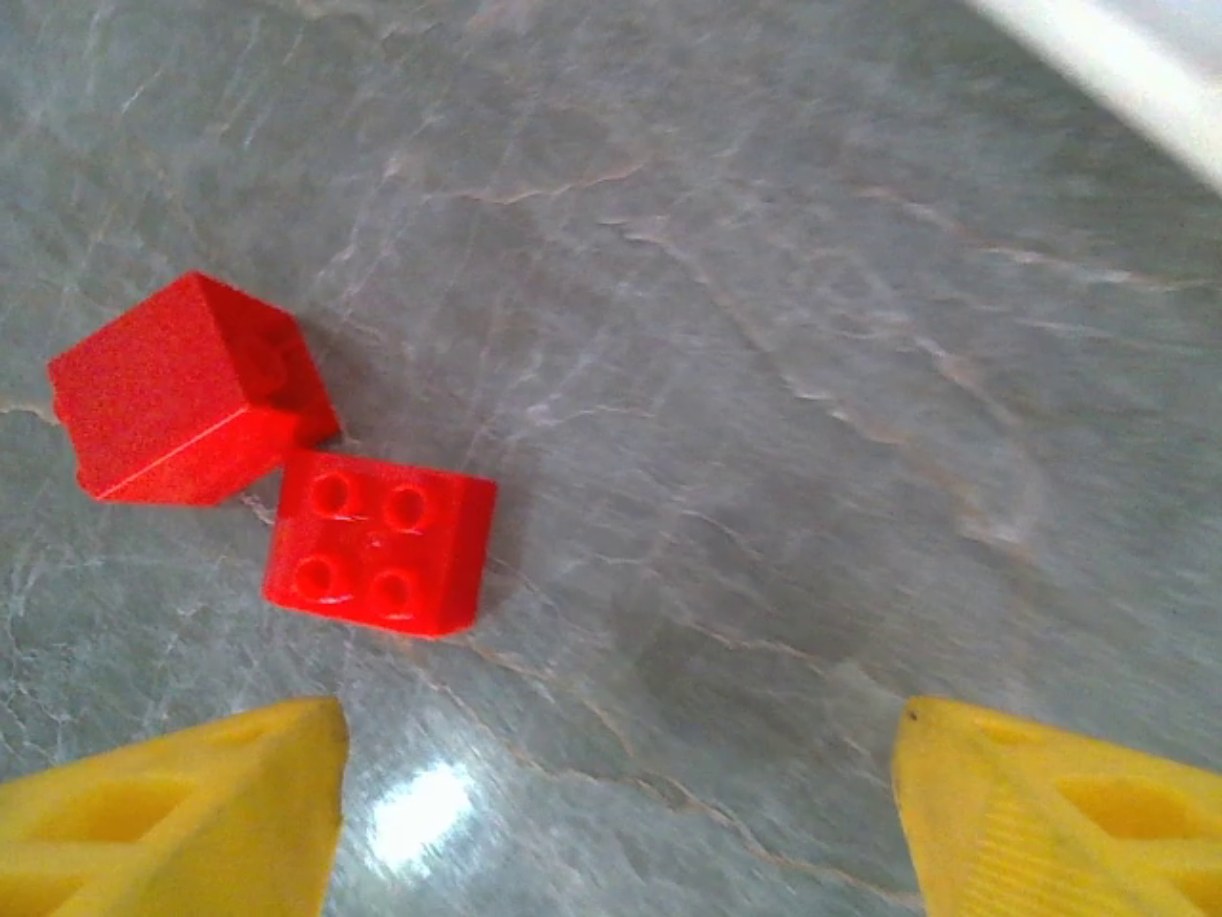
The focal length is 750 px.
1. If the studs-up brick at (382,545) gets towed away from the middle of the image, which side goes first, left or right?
left
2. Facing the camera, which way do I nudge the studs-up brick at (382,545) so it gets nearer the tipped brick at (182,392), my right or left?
right
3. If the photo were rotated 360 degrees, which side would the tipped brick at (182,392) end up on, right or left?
left
